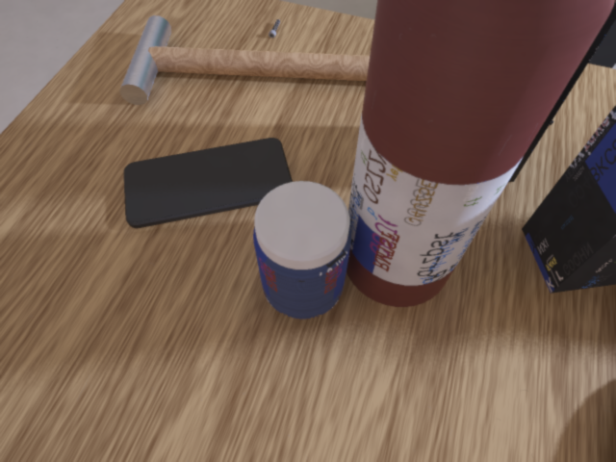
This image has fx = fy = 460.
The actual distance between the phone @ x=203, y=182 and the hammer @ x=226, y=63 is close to fifteen centimetres.
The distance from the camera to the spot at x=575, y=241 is thirty-two centimetres.
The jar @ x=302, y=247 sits twenty-seven centimetres from the camera.
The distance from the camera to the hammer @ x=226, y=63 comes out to forty-seven centimetres.
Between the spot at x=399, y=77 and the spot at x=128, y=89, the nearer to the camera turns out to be the spot at x=399, y=77.
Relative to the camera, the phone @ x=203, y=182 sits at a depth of forty-one centimetres.
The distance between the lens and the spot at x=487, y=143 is twenty centimetres.
